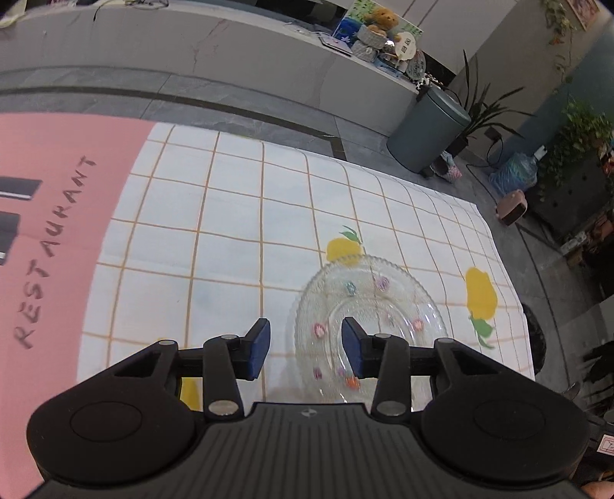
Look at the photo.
grey bin (x, y):
column 426, row 131
checked tablecloth pixel:
column 230, row 215
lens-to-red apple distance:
Not in frame.
the point at column 236, row 257 depth from viewpoint:
20.4 centimeters.
